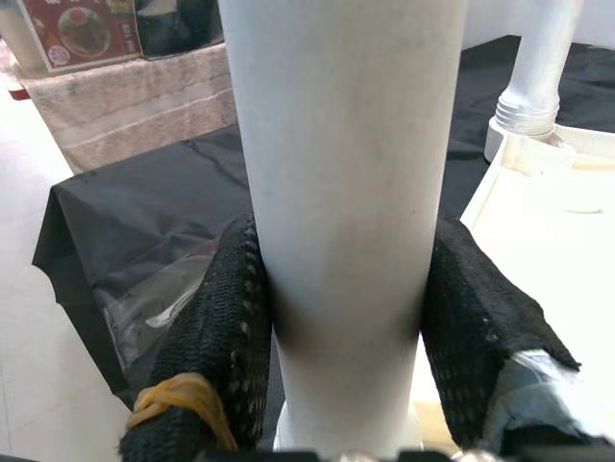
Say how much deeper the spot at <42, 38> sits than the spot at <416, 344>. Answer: 580 mm
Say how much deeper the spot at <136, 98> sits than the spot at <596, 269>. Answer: 521 mm
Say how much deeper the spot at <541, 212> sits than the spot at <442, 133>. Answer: 241 mm
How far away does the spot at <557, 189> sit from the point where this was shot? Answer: 308 mm
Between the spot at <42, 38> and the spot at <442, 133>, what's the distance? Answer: 829 mm
